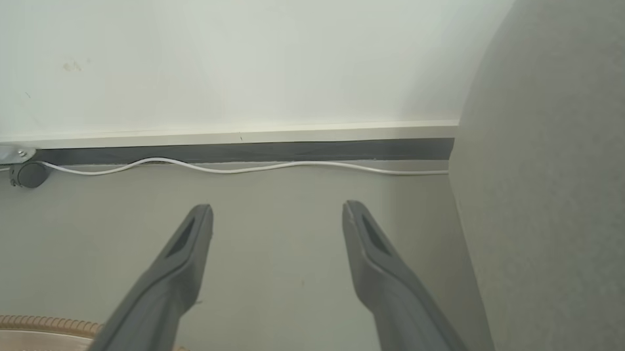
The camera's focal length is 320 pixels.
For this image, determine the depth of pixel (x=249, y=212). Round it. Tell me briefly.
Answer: 51 cm from the camera.
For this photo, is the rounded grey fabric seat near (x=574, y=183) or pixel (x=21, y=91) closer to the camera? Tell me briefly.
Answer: The rounded grey fabric seat near (x=574, y=183).
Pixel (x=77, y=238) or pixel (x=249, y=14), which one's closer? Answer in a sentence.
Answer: Pixel (x=249, y=14) is nearer the lens.
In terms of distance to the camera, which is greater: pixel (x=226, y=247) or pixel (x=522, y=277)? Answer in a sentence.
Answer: The farther one is pixel (x=226, y=247).
